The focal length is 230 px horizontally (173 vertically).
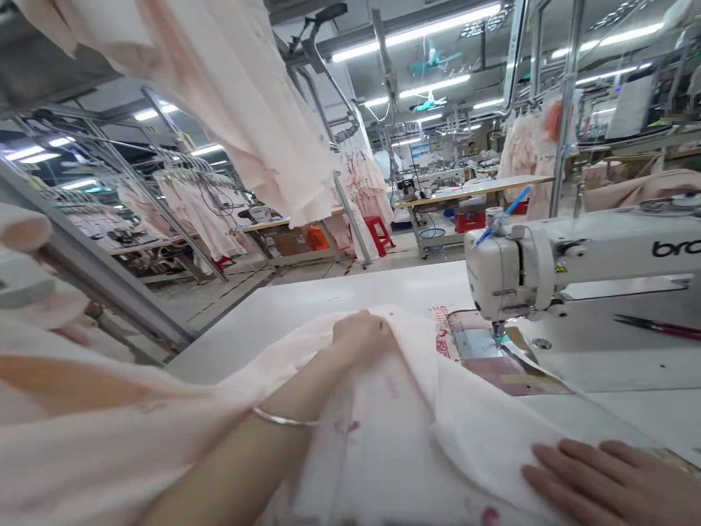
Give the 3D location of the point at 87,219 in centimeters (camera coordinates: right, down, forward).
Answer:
(-309.9, -68.1, 323.7)

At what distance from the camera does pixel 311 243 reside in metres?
3.120

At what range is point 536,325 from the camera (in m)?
0.319

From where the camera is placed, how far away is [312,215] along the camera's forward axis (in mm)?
577

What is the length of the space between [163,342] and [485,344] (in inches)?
25.54

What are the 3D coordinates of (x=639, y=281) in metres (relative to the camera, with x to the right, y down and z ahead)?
(0.521, 0.045, 0.352)

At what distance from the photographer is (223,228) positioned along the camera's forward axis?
7.690 feet

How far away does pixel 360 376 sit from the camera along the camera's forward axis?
0.322 m

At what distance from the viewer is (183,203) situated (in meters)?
2.503

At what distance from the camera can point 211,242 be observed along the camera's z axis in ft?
8.501

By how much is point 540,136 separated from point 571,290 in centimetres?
219.7

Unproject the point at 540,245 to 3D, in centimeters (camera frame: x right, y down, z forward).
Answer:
(15.0, -1.8, 16.5)

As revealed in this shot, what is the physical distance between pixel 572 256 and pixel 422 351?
0.752 ft

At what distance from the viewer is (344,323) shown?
0.343 metres

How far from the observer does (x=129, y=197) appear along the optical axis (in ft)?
8.405
